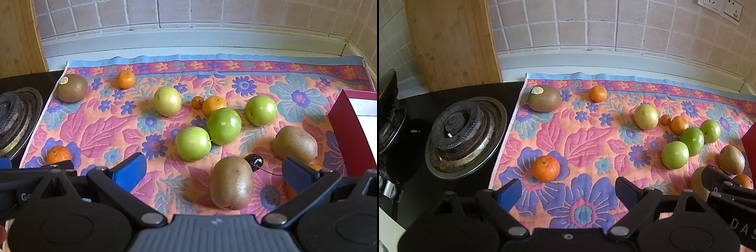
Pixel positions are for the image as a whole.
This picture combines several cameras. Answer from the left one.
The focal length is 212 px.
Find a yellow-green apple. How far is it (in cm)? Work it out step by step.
Position in the image: (167, 100)
Edges: (167, 86), (167, 116)
Span in pixels = 116 - 86 = 30 px
Actual span ≈ 4.8 cm
Depth = focal length · actual span / span in pixels = 212 · 4.8 / 30 = 33.9 cm
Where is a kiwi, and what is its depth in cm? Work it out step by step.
Position in the image: (230, 182)
Edges: (209, 181), (253, 184)
Span in pixels = √((253 - 209)² + (184 - 181)²) = 44 px
Actual span ≈ 5.0 cm
Depth = focal length · actual span / span in pixels = 212 · 5.0 / 44 = 24.1 cm
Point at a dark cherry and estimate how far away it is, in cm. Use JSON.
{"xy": [255, 161], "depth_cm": 27.8}
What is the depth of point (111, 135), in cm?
31.1
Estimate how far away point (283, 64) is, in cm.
46.8
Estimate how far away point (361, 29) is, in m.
0.446
